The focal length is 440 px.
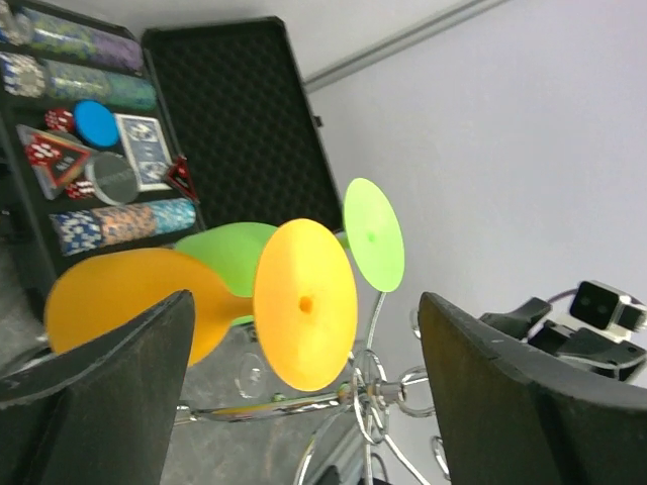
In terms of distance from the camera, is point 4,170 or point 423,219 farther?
point 423,219

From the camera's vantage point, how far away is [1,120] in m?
0.37

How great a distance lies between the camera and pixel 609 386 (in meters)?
0.07

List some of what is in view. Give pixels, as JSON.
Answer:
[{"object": "orange glass", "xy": [304, 304]}]

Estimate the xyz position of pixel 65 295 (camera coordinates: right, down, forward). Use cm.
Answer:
(-14.3, 2.9, 23.7)

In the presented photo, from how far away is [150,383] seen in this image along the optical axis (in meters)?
0.10

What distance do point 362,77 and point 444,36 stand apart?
0.574 feet

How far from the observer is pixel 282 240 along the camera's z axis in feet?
0.60

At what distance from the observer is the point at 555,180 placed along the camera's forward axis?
782 millimetres

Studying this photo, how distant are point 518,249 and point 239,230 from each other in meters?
0.65

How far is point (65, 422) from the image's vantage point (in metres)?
0.07

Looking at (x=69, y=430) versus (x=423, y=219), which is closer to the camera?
(x=69, y=430)

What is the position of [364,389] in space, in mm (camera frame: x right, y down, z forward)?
(24, 88, 261)

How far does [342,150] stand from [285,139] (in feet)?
1.05

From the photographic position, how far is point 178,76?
587 mm

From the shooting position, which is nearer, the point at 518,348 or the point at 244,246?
the point at 518,348

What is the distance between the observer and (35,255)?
380mm

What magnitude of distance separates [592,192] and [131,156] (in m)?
0.73
